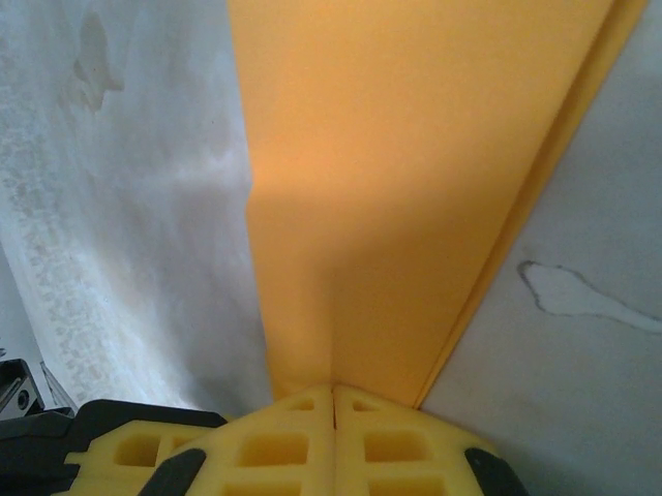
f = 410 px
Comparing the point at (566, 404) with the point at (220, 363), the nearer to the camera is the point at (566, 404).
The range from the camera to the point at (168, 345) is 171 mm.
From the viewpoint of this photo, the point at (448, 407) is 72 mm away.
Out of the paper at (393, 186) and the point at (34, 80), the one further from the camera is the point at (34, 80).
